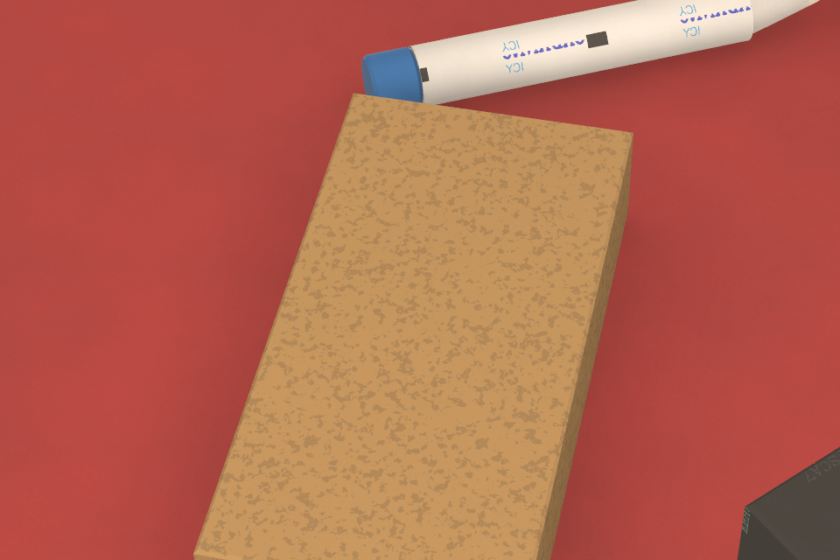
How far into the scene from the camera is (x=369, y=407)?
0.518 m

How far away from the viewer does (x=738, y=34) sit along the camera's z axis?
2.068 ft

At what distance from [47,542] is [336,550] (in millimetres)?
80

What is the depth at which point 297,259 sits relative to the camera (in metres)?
0.548

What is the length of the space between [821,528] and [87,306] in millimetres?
221

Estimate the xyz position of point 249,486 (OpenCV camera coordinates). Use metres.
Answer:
(-0.038, 0.046, 0.504)

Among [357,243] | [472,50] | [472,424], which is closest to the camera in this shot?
[472,424]

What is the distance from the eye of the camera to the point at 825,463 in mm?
446

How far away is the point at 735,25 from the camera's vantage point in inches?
24.73

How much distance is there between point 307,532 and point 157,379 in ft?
0.281

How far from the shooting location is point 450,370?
52.4 cm

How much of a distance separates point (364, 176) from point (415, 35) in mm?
91

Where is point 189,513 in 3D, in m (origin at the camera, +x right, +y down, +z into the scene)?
(-0.055, 0.055, 0.537)

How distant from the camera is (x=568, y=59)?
62.0 cm

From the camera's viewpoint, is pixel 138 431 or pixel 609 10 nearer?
pixel 138 431

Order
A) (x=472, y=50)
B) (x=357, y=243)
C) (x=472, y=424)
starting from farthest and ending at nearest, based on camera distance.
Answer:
(x=472, y=50) → (x=357, y=243) → (x=472, y=424)

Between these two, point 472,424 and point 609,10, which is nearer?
point 472,424

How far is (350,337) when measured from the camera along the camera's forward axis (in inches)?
20.92

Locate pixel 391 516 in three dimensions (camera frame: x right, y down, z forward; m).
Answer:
(-0.006, 0.052, 0.497)

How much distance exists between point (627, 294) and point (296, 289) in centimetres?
9.1

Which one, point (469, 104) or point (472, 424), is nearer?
point (472, 424)

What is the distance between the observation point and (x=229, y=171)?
611mm
